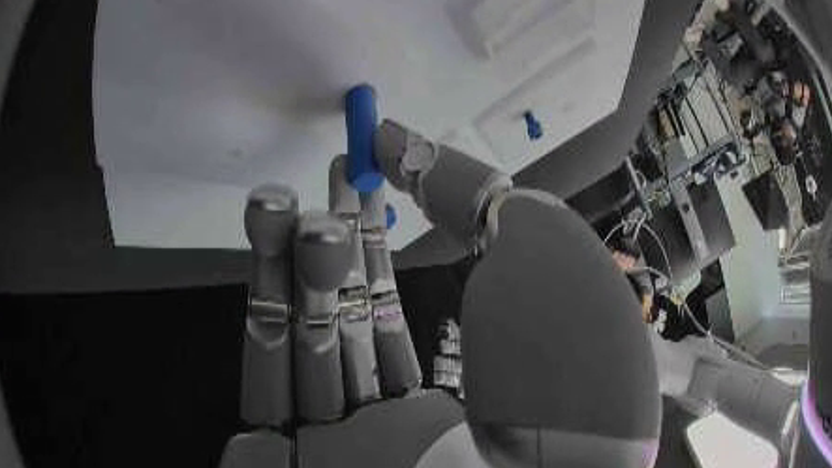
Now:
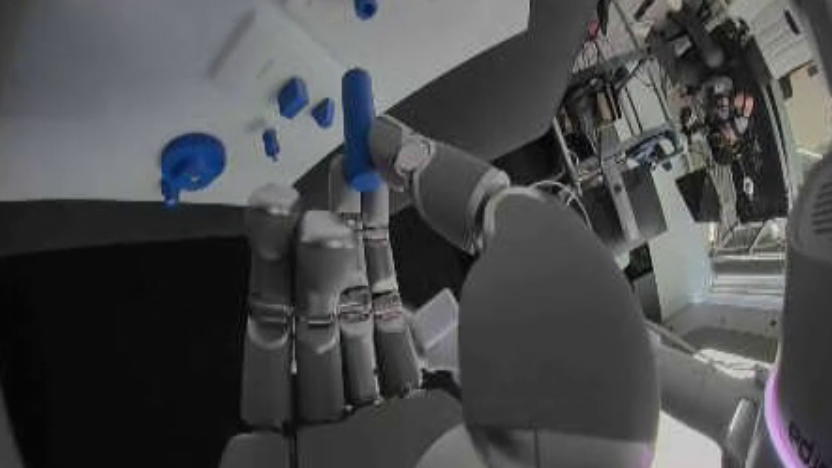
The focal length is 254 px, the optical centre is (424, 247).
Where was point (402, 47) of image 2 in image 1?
[535, 138]
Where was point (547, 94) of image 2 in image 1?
[624, 141]
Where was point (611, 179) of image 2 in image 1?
[679, 198]
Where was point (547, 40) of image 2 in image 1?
[629, 108]
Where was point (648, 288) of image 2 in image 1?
[721, 305]
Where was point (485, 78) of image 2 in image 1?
[581, 142]
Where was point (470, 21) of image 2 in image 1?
[581, 114]
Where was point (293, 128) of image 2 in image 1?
hidden
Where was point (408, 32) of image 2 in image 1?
[542, 129]
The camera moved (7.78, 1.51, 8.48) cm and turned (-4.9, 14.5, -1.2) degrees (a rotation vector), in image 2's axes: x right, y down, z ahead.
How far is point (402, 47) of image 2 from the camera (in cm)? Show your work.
Match in image 1: (535, 138)
Lens distortion: too large to triangulate
Depth by eye ≈ 18.8 cm
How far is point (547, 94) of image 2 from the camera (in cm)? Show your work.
Match in image 1: (624, 141)
Lens distortion: too large to triangulate
Depth by eye ≈ 38.8 cm
